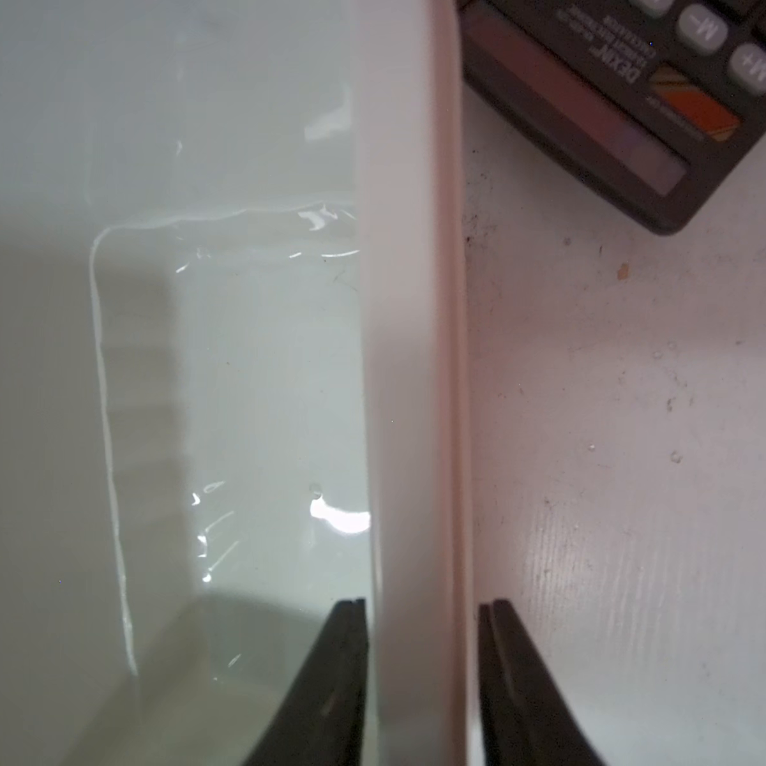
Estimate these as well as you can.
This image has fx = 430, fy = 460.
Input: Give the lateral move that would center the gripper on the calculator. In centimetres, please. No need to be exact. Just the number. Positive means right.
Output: +7
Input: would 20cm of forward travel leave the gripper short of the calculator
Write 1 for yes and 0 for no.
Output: 0
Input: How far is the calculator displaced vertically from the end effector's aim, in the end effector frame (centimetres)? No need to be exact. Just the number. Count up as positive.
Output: +11
